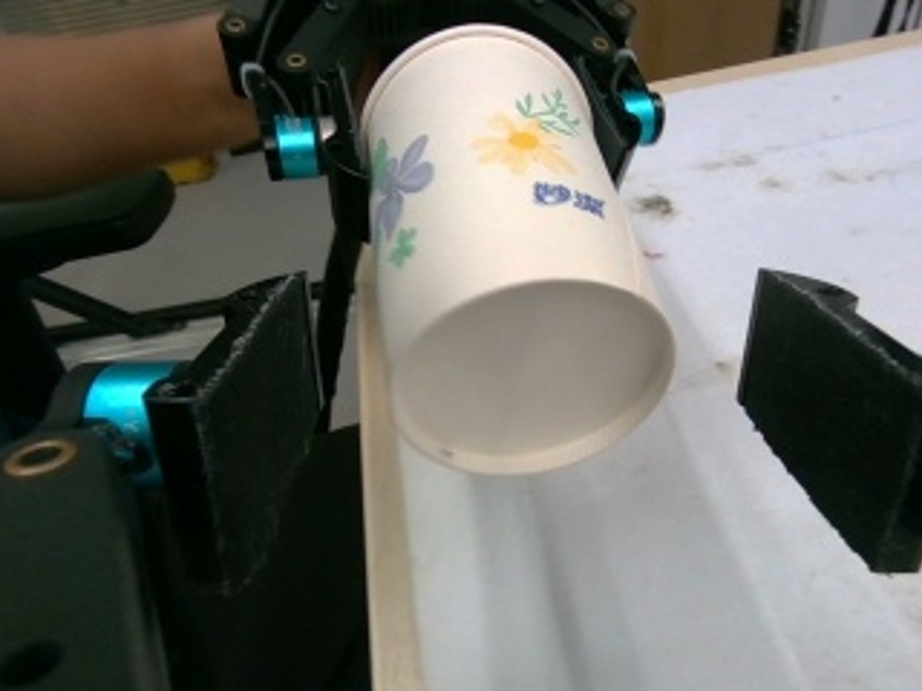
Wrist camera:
would the paper cup be more than 30 mm across

Yes.

How long do you think the paper cup is? [millimeters] Reply in plain English.

100 mm, roughly.

How far away does the paper cup sit from the point where this was shot? [millimeters] Reply in plain English.

It's roughly 107 mm from the lens.

